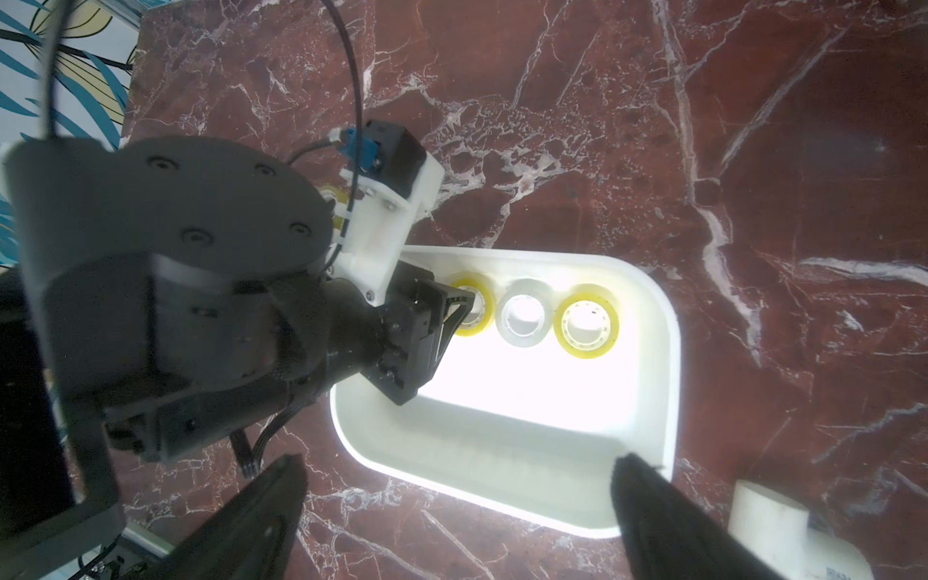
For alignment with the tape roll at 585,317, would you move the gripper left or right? Going by the photo, right.
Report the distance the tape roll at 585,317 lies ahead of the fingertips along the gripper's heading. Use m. I'd say 0.162 m.
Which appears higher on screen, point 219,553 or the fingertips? The fingertips are higher in the photo.
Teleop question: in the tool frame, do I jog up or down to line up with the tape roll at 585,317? It's down.
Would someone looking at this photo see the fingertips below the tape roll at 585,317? Yes.
